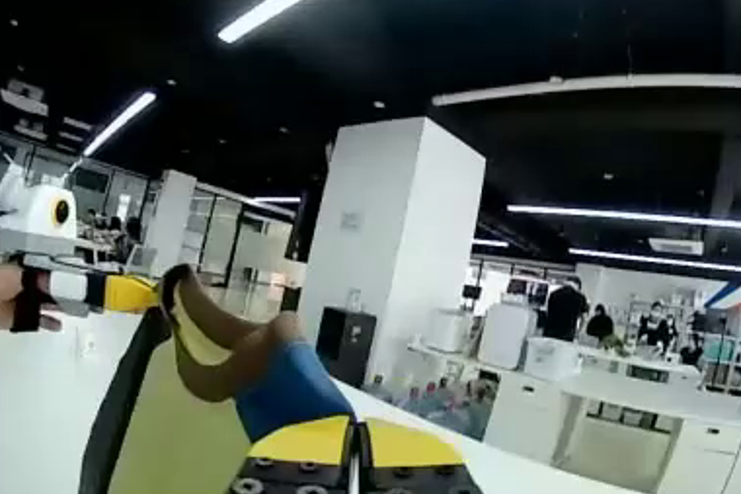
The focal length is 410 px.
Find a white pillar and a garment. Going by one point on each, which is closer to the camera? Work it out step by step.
White pillar: pixel (396, 221), depth: about 309.0 cm
Garment: pixel (570, 301), depth: about 344.6 cm
Compare the depths: 309.0 < 344.6
Answer: white pillar
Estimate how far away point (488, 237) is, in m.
5.490
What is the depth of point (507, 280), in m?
5.441
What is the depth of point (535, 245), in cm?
541.2
